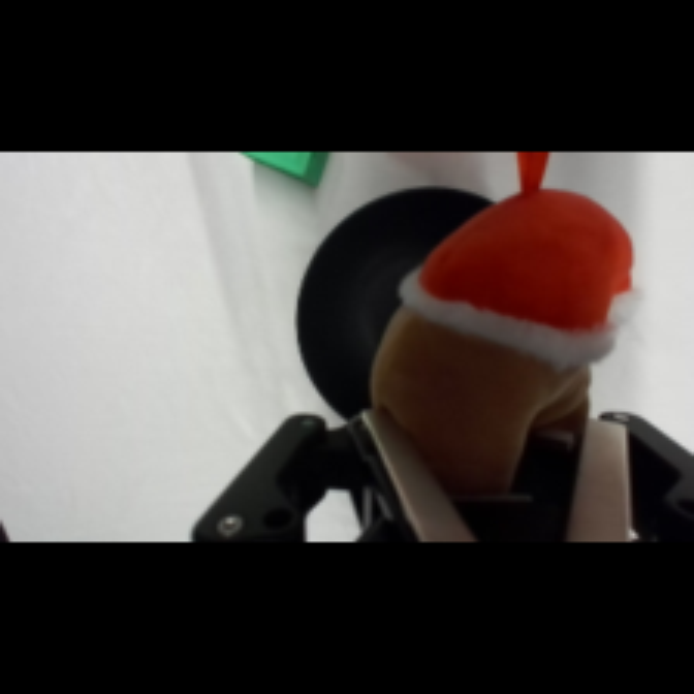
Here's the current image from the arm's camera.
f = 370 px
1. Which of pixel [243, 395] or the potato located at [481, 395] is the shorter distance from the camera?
The potato located at [481, 395].
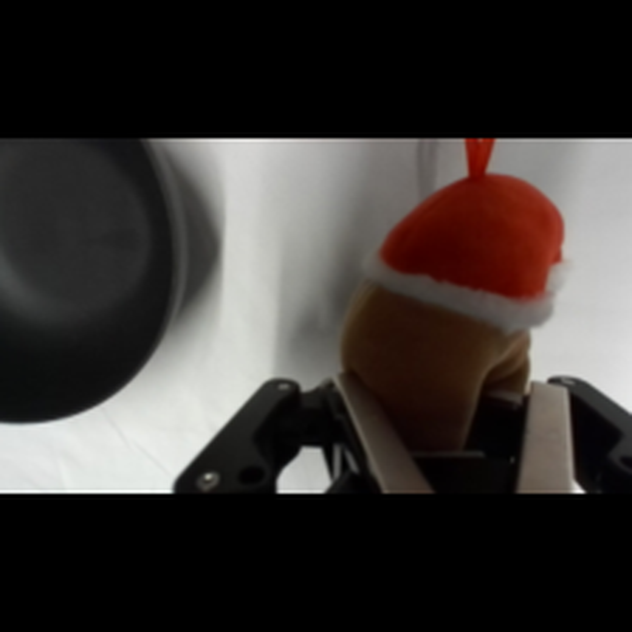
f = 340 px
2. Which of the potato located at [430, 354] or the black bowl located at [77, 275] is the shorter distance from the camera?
The potato.
